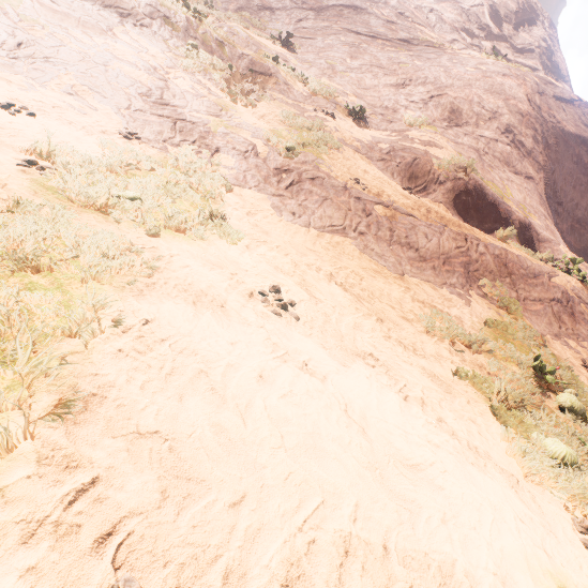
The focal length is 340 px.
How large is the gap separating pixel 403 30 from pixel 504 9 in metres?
14.2

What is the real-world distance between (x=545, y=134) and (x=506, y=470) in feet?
58.2

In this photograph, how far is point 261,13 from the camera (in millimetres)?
18906

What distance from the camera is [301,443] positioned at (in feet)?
7.45

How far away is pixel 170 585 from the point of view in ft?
4.42

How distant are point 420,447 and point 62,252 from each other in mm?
3434

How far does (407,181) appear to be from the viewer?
10.0m

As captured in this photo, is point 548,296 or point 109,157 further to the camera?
point 548,296

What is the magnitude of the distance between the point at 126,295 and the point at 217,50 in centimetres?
1099

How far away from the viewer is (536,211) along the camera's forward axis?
12627 millimetres

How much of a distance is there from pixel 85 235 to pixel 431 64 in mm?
17419

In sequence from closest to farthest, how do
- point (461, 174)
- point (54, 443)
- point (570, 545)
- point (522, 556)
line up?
point (54, 443) → point (522, 556) → point (570, 545) → point (461, 174)

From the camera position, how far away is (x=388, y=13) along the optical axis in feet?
72.2

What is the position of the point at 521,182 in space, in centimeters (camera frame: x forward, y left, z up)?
(1304, -893, 435)

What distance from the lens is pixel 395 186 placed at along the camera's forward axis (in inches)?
357

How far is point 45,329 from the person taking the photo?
2.22 m

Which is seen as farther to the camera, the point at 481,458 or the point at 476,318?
the point at 476,318

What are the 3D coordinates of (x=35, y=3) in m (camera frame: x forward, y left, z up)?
(8.49, 6.05, 6.84)

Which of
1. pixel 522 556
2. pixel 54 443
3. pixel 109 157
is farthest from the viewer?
pixel 109 157

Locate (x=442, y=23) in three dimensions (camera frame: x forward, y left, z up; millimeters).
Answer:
(24062, -10642, 19220)

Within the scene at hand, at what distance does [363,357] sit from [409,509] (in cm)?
175

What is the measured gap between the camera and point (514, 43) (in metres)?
25.7
